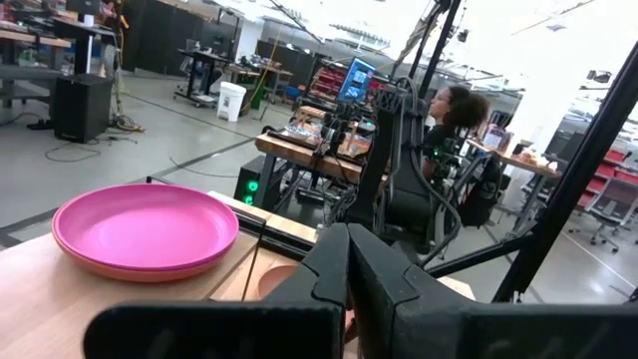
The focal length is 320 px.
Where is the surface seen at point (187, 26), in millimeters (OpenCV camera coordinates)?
(-2329, -2725, 5605)

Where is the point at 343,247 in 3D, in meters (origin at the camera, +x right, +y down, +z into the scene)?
(0.006, 0.017, 0.084)

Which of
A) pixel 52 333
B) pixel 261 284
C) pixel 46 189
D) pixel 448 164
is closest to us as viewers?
pixel 52 333

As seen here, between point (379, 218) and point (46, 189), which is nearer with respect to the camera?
point (379, 218)

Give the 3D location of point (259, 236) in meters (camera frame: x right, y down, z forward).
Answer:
(-0.145, 0.129, 0.764)

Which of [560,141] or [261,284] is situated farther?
[560,141]

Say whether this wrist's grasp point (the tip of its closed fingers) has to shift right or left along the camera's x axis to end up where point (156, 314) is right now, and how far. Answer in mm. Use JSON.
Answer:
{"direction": "left", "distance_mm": 28}

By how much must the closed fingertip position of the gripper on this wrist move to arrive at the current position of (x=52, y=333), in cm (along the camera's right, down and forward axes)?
(-22.9, 10.4, 15.0)

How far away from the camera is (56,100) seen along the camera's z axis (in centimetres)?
311.7

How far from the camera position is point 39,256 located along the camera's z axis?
12.88 inches

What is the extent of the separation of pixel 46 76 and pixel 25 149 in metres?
0.84

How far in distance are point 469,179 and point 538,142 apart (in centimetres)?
320.6

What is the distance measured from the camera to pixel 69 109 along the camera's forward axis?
315.0 centimetres

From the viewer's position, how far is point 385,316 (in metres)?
0.07

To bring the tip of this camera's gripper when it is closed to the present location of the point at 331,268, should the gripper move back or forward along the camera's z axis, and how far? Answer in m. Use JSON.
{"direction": "back", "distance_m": 0.038}

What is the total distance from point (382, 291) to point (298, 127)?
223.1 cm

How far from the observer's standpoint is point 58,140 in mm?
3108

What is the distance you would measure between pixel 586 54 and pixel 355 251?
5455mm

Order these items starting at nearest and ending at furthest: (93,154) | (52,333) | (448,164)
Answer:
1. (52,333)
2. (448,164)
3. (93,154)

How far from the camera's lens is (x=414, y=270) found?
71 millimetres

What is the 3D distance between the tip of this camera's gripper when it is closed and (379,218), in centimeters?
36.4

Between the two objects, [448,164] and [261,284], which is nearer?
[261,284]

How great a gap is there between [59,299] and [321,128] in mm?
2049

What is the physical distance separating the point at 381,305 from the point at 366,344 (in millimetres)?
19

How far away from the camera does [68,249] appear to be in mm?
299

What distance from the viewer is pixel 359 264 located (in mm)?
83

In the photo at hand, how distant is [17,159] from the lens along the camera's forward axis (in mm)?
2591
